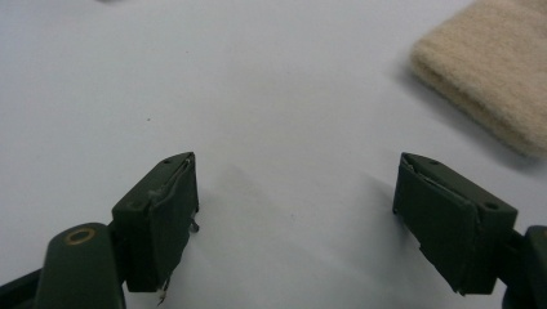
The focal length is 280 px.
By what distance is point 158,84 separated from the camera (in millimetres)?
137

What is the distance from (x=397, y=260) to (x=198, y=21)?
157 millimetres

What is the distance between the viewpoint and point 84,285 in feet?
0.16

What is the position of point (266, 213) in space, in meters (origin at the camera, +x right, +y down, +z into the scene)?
(-0.003, 0.023, 0.108)

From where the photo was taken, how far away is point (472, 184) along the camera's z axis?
0.228 ft

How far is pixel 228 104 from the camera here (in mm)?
132

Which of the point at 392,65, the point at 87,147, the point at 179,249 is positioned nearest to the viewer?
the point at 179,249

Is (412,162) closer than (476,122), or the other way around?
(412,162)

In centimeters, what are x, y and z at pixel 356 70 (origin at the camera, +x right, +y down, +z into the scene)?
(4.3, -4.3, 14.3)

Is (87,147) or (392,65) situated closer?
(87,147)

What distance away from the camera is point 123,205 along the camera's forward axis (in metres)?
0.06

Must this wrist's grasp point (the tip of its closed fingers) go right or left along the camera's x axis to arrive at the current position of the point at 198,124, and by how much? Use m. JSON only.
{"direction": "left", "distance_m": 0.043}

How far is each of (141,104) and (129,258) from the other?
3.42 inches

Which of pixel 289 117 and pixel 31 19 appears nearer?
pixel 289 117

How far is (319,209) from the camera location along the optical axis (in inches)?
4.28

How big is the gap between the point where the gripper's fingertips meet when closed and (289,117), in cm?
2.8

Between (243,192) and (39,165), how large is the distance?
8.6cm

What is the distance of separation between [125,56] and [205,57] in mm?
42

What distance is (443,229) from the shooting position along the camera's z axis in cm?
7.0

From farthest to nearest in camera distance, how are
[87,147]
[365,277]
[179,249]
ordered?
1. [87,147]
2. [365,277]
3. [179,249]

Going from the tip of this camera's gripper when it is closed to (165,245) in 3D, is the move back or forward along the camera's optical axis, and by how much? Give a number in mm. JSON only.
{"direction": "back", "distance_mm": 43}

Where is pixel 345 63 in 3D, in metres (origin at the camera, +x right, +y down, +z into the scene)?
(0.037, -0.047, 0.145)

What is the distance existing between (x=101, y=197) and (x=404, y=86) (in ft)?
0.48

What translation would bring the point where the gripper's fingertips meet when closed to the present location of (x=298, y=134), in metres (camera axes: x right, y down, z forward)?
(0.002, -0.015, 0.012)

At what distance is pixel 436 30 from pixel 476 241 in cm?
10.7

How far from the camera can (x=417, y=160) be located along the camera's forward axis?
3.33 inches

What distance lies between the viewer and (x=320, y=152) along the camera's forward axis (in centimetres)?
12.0
